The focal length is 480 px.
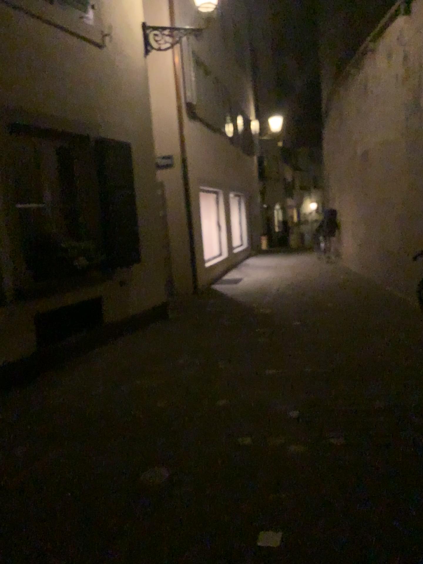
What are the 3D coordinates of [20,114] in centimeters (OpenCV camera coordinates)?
(-184, -156, 461)

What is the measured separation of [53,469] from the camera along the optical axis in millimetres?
2939

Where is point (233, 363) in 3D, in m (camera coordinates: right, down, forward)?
(0.23, 0.88, 4.79)

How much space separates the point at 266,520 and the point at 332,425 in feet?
3.58

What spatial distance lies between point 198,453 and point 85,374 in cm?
188

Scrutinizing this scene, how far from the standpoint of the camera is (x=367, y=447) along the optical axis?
2918 millimetres

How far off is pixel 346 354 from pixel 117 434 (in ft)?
7.90

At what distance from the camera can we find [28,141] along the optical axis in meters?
4.68

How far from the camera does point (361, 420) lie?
3.28 meters

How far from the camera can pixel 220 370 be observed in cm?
462

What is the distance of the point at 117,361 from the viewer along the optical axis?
4.94 metres

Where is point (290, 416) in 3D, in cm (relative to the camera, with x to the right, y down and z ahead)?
(58, 102, 347)

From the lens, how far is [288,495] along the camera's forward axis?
2.52 metres

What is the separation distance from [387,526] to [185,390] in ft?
7.24

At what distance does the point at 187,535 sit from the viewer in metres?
2.30

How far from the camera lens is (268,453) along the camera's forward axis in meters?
2.98
